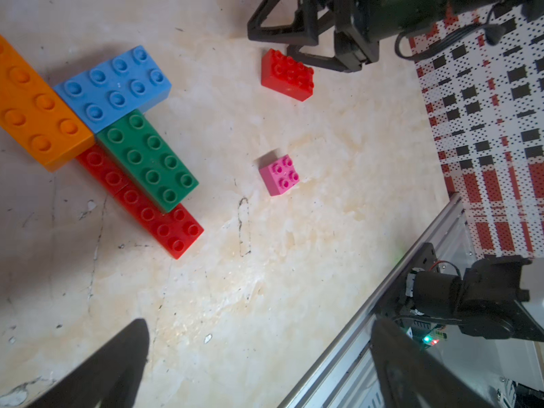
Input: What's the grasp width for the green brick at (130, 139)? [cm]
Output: 3.3
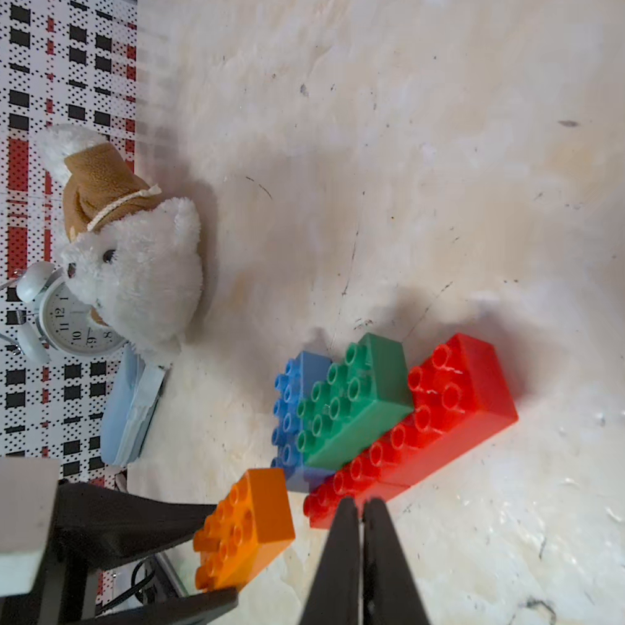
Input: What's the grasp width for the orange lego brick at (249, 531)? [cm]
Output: 3.8
